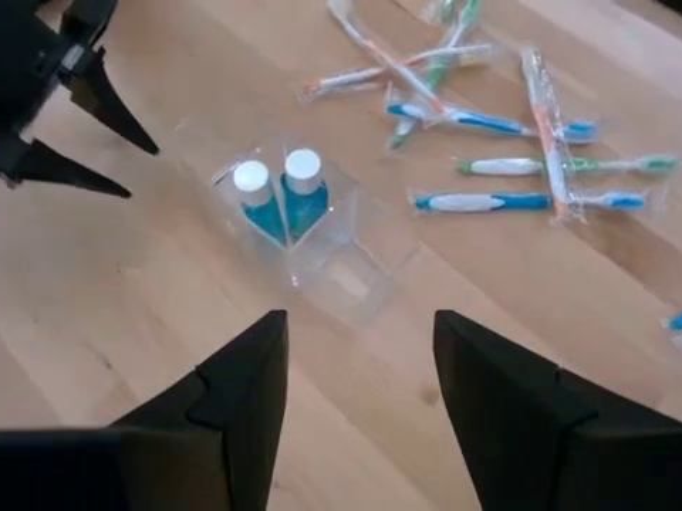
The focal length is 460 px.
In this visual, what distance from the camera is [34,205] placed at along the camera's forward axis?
14.82 inches

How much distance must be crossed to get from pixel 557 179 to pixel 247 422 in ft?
1.281

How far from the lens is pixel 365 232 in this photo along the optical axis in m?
0.377

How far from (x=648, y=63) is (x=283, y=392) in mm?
521

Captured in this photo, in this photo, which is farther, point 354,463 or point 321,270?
point 321,270

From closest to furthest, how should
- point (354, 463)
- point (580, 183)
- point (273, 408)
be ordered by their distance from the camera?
point (273, 408)
point (354, 463)
point (580, 183)

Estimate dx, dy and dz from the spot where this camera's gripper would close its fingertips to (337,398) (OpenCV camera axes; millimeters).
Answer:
(-9, 83, 218)

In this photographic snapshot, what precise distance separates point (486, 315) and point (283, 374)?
288 mm

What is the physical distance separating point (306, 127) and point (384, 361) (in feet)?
0.710

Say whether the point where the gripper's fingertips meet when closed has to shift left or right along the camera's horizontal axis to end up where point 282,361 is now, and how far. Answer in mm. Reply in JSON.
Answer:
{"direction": "left", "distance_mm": 18}

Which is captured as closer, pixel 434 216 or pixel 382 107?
pixel 434 216

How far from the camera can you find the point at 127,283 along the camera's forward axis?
1.161 feet

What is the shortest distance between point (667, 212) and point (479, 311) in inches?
7.42

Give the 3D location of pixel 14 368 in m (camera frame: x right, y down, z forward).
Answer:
(-0.240, 0.083, 0.328)

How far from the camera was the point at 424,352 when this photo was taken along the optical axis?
0.342m

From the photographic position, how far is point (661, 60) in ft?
1.495

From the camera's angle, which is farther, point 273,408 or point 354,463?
point 354,463

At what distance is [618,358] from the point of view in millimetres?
345

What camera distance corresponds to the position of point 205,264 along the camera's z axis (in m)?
0.362

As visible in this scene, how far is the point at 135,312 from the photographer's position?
34.6 cm

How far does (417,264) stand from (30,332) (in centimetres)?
30.0

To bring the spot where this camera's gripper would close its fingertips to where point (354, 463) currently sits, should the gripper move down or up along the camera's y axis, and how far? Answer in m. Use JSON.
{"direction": "down", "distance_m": 0.123}

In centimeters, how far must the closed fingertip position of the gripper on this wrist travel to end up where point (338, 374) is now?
23.4

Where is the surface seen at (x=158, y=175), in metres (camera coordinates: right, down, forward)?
(-0.158, -0.069, 0.390)

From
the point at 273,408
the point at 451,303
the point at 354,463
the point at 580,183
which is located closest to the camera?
the point at 273,408

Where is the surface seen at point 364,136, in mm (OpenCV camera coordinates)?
(21, -106, 411)

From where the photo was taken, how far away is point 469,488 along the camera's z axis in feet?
1.014
